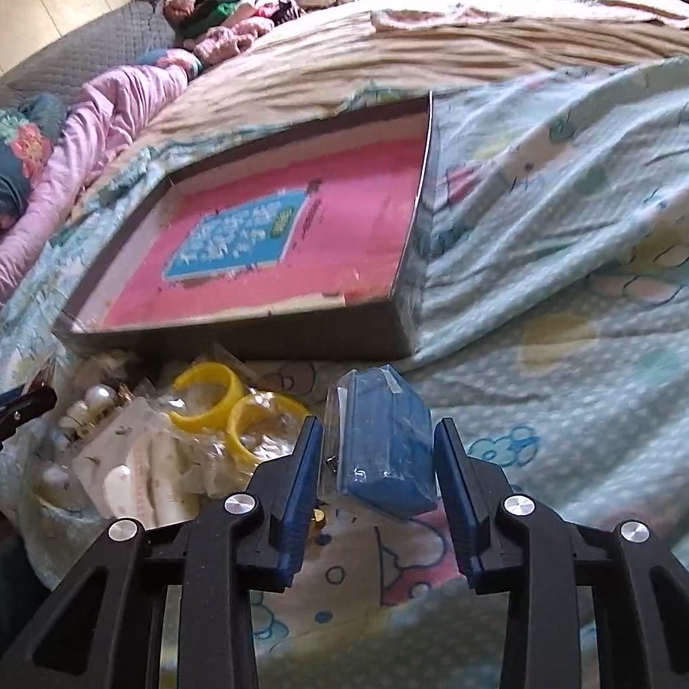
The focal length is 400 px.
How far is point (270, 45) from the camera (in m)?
1.042
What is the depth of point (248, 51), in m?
1.129
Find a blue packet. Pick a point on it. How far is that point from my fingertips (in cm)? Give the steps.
Where the fingertips would meet: pixel (381, 441), depth ≈ 12.9 cm
Blue packet: pixel (383, 456), depth ≈ 10.2 cm
Ahead = object depth − fingertip depth = 10.2 − 12.9 = -2.7 cm
Right of the fingertips ≈ 0.0 cm
Down from the fingertips ≈ -0.4 cm
Total distance = √(ahead² + right² + down²) = √((-2.7)² + 0.0² + (-0.4)²) = 2.7 cm
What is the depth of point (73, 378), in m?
0.264
